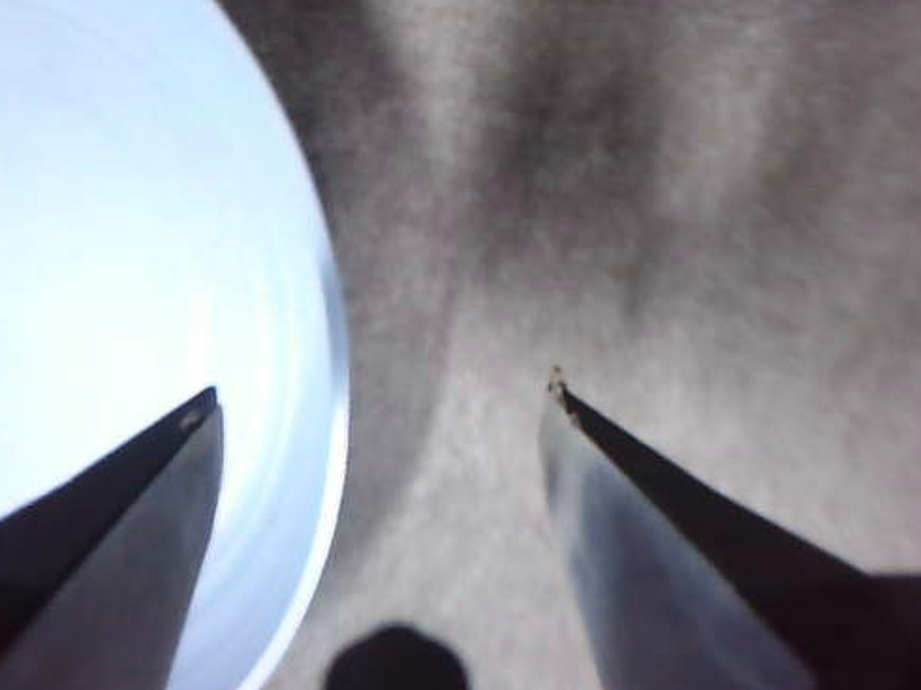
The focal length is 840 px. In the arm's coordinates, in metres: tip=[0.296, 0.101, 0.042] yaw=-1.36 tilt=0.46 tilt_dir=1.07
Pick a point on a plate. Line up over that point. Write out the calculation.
Plate: at (49, 228)
Where the gripper would land: (439, 368)
Offset right in the picture: about -0.088 m
Offset up in the picture: about 0.024 m
Picture right, in the arm's axes = (cos(yaw), sin(yaw)) = (cos(-1.36), sin(-1.36)) = (0.209, -0.978)
Picture up, in the arm's axes = (-sin(yaw), cos(yaw)) = (0.978, 0.209)
Move = offset right * picture right + offset up * picture up = -0.088 * (0.209, -0.978) + 0.024 * (0.978, 0.209) = (0.005, 0.091) m
Target = tip + move = (0.296, 0.101) + (0.005, 0.091) = (0.301, 0.192) m
Length of the move = sqrt(0.005^2 + 0.091^2) = 0.091 m
Lined up to begin with (within 0.02 m)? 0.091 >= 0.02, so no
